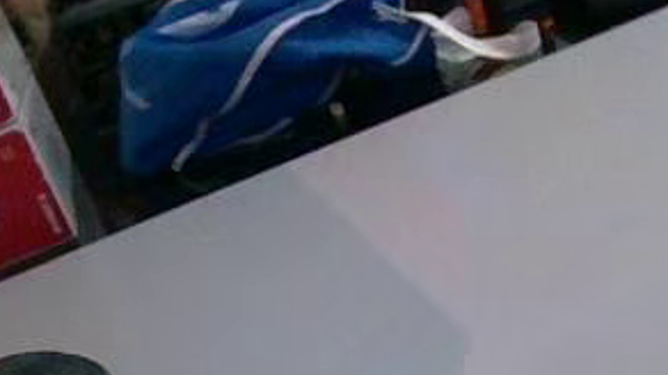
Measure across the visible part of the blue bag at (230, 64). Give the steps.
Actual span: about 27.1 cm
Endpoints: (121, 104), (401, 2)
Span in pixels = sqrt((401 - 121)^2 + (104 - 2)^2) = 298 px
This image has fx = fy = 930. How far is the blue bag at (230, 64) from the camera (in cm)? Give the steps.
Depth = focal length * actual span / span in pixels = 930 * 27.1 / 298 = 84.6 cm
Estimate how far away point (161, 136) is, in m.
0.84
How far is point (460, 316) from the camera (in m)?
0.44
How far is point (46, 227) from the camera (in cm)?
76.7
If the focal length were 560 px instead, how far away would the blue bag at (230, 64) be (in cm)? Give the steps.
Depth = focal length * actual span / span in pixels = 560 * 27.1 / 298 = 50.9 cm
